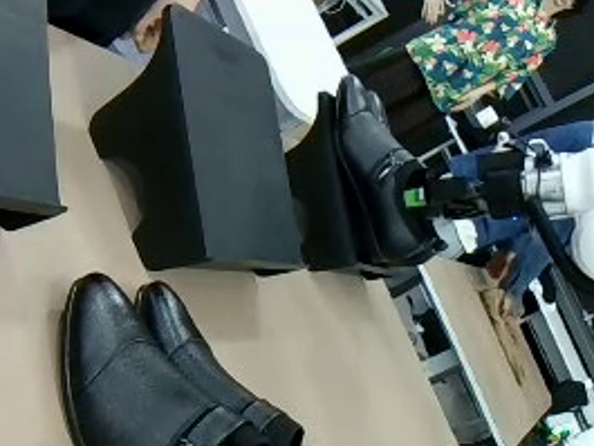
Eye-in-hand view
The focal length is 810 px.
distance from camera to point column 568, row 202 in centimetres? It's about 101.0 centimetres away.
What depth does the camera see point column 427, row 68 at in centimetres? That's 322.8 centimetres.
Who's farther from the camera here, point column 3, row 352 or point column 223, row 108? point column 223, row 108
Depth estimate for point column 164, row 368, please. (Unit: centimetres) Maybe 55.6 centimetres.
